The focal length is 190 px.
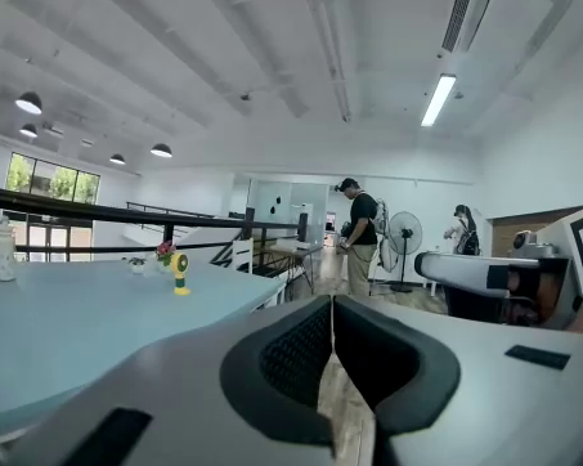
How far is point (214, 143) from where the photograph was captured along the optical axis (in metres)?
5.097

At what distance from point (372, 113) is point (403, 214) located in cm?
229.8

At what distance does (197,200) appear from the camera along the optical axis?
5.326 m

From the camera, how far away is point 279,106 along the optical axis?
3.925 m

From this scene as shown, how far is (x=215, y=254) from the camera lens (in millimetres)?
3610

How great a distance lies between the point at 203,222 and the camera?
64.73 inches

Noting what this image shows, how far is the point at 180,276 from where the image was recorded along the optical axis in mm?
732

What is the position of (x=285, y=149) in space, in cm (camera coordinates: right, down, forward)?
(-19.8, -196.7, 438.9)

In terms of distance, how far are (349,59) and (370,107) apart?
1423mm

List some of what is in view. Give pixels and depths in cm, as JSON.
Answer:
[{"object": "tiny yellow fan", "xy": [180, 272], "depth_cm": 73.0}]

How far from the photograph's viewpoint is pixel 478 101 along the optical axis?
1804 millimetres

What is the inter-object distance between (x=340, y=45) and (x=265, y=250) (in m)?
2.755

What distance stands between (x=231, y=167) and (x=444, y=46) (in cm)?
496.6

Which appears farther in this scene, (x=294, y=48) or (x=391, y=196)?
(x=391, y=196)

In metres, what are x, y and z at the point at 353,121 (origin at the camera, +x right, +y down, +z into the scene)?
(1.327, -2.488, 3.729)

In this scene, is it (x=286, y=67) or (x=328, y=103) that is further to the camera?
(x=328, y=103)

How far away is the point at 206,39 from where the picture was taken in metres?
2.152
